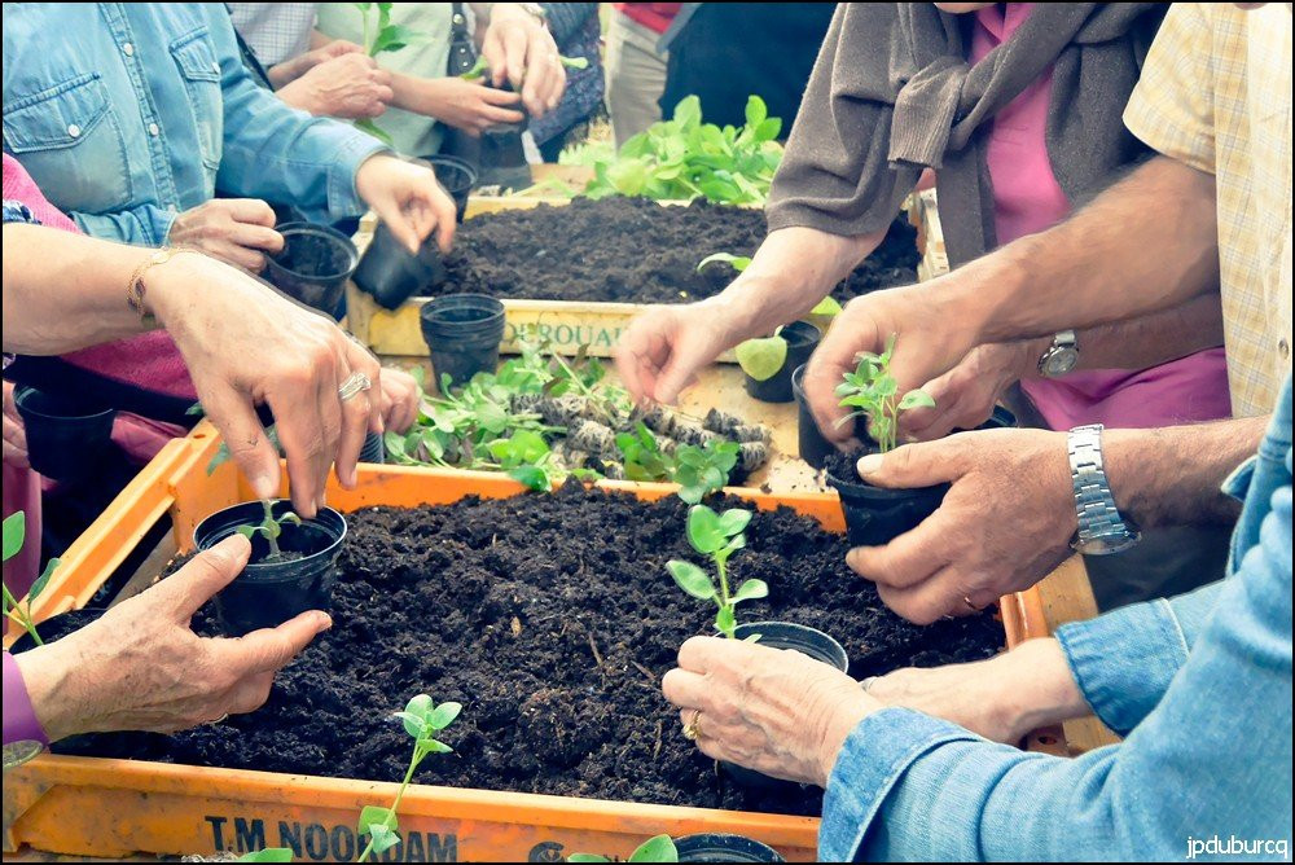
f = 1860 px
Euclidean the tray of soil at <601, 267>–the silver wristwatch at <1096, 499>: 0.67 m
farther from lens, the tray of soil at <601, 267> or the silver wristwatch at <1096, 499>: the tray of soil
